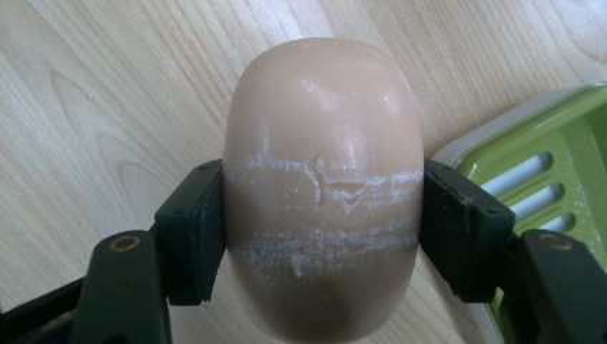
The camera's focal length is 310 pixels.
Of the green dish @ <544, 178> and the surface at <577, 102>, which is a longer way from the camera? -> green dish @ <544, 178>
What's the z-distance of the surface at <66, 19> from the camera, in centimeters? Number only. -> 13.1
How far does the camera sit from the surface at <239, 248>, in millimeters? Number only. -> 84
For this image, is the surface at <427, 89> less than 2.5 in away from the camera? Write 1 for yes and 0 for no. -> 0
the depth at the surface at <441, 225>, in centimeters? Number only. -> 8.1
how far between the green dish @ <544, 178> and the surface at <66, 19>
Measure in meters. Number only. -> 0.230
